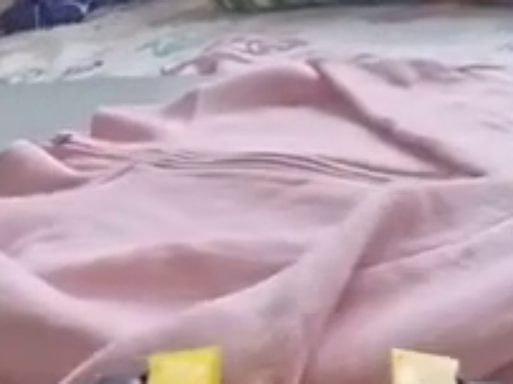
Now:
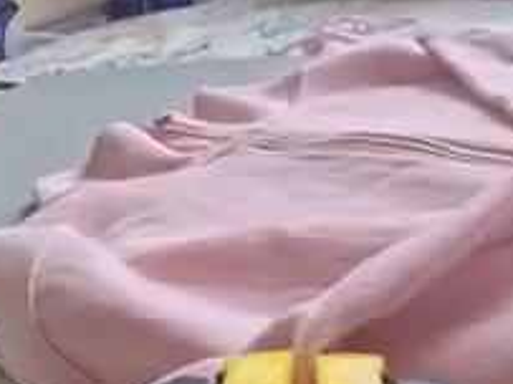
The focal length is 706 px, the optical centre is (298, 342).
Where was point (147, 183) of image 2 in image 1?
[49, 200]
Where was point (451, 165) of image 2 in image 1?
[340, 182]
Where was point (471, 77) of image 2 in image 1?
[360, 99]
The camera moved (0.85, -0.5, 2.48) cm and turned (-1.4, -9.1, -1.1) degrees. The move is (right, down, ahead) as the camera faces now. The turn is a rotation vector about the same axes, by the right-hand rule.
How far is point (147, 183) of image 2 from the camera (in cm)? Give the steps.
Same point in image 1: (49, 200)
Lens distortion: too large to triangulate
Estimated depth ~ 55.8 cm
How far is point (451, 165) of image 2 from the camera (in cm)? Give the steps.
Same point in image 1: (340, 182)
Lens distortion: small
Corrected for the turn = (340, 182) rotated by (1.4, 9.1, 1.1) degrees = (459, 162)
Disparity in x = 459 - 451 = 8 px, too small to triangulate
Estimated depth ~ 44.8 cm
